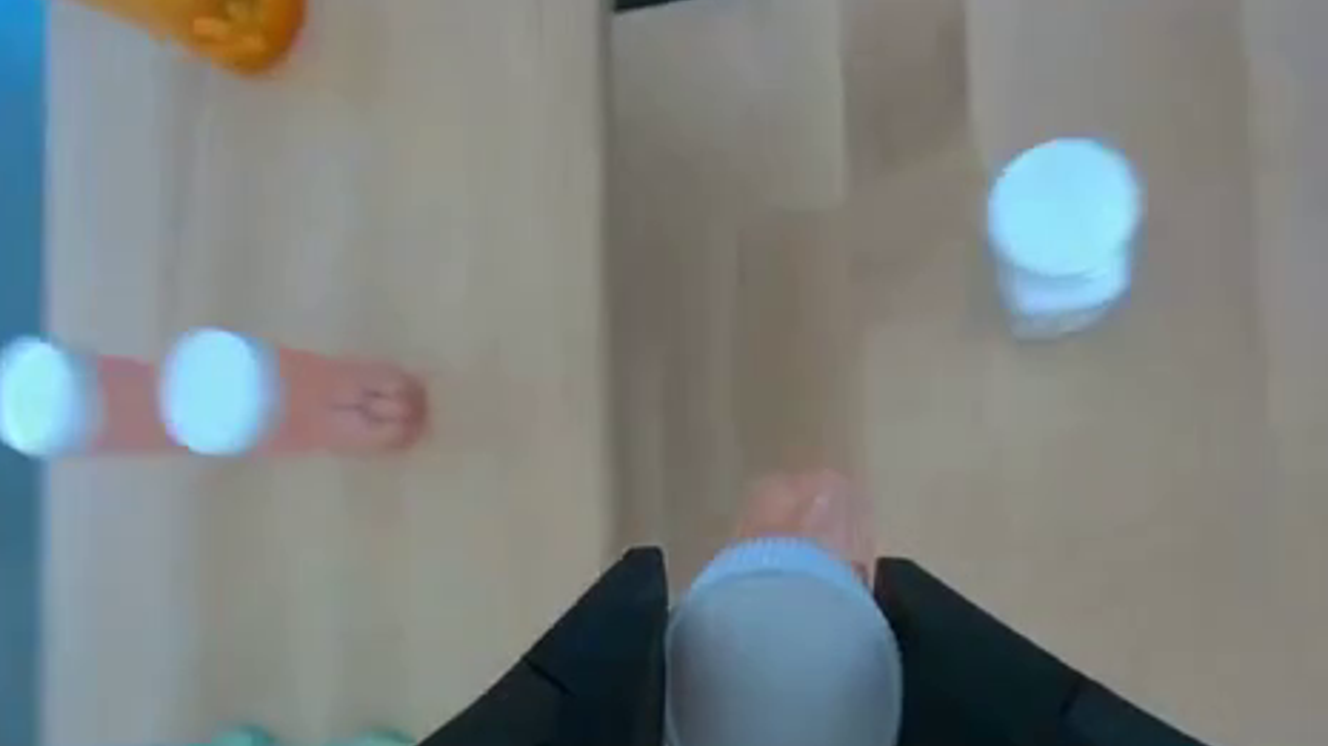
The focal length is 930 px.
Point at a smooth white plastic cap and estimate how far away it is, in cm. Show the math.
Pixel: (41, 393)
Edge pixels: (41, 341), (41, 455)
Size in the image = 455 - 341 = 114 px
True size ≈ 2.6 cm
Depth = focal length · true size / size in the image = 930 · 2.6 / 114 = 21.2 cm
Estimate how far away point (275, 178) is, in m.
0.268
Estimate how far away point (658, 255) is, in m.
0.387
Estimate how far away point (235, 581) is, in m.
0.266
